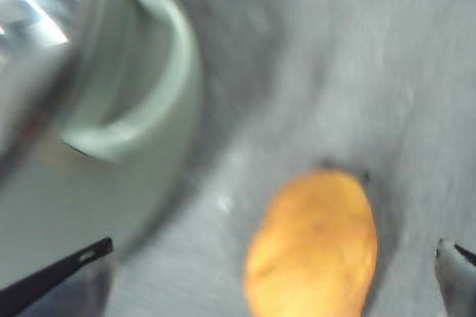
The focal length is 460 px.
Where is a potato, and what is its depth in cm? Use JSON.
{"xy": [314, 247], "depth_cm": 22.2}
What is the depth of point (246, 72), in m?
0.311
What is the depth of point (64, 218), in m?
0.205
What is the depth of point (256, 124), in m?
0.300
